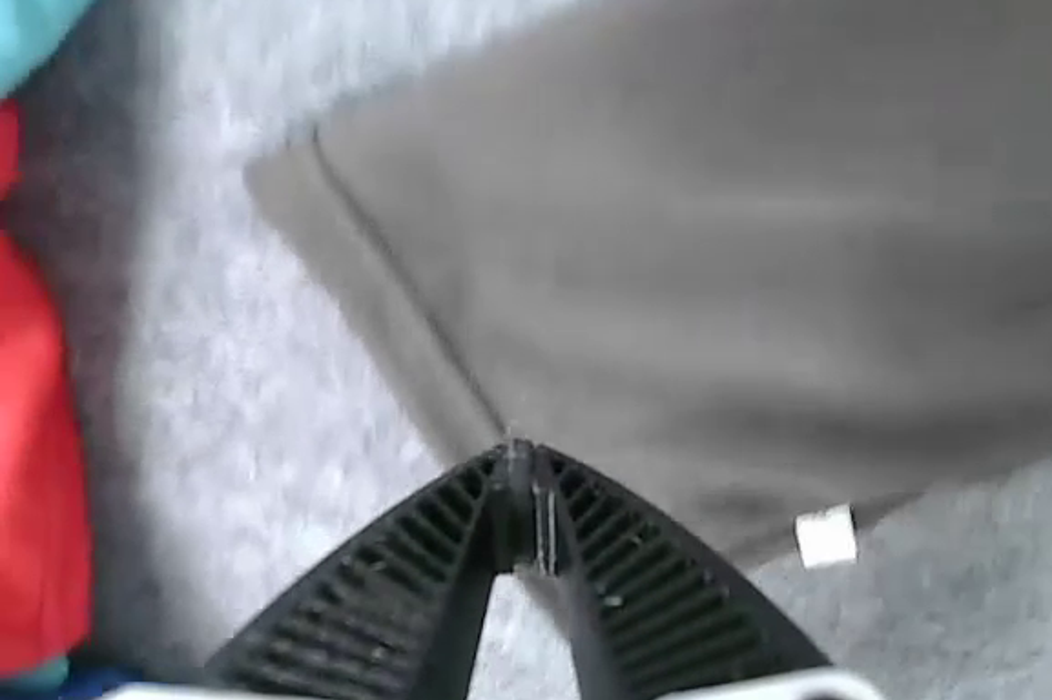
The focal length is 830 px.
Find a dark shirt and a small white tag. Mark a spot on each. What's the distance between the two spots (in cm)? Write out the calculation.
Dark shirt: at (766, 210), depth ≈ 20.0 cm
Small white tag: at (825, 538), depth ≈ 23.7 cm
Offset across the image ≈ 9.3 cm
Depth offset = 23.7 - 20.0 = 3.7 cm
Straight-line distance = √(offset across the image² + depth offset²) = √(9.3² + 3.7²) = 10.0 cm
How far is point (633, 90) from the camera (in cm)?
19.0
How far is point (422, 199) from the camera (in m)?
0.201
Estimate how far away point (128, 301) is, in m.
0.211
